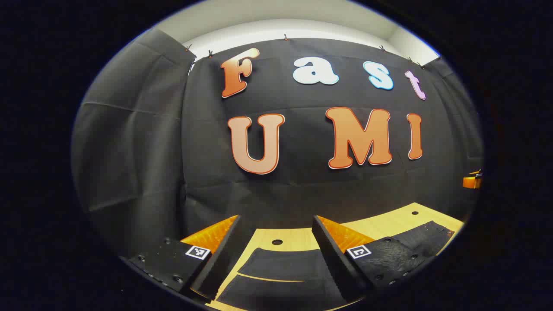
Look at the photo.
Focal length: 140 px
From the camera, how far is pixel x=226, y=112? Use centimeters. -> 69.4
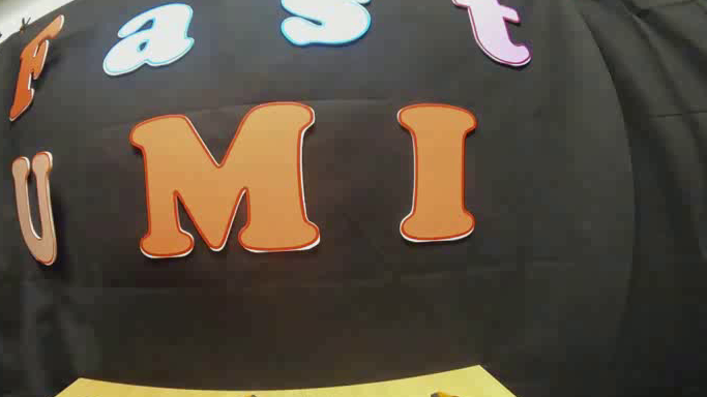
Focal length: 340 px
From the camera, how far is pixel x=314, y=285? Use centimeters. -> 61.1
